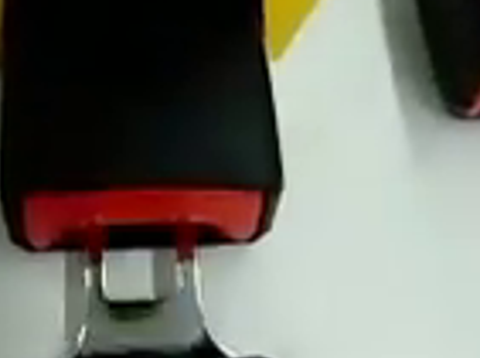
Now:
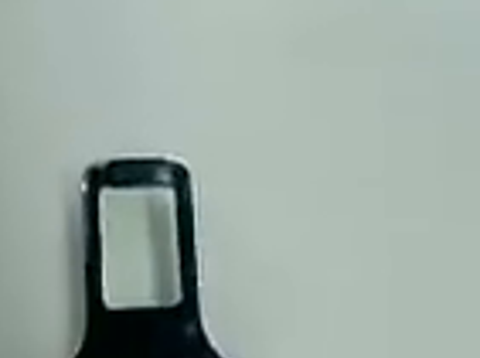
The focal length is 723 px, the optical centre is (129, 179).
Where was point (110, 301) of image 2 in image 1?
moved
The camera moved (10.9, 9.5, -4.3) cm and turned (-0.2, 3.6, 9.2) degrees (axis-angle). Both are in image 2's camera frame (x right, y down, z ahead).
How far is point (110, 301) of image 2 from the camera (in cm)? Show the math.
Match in image 1: it moved, so can't triangulate
Estimated depth ≈ 14.2 cm
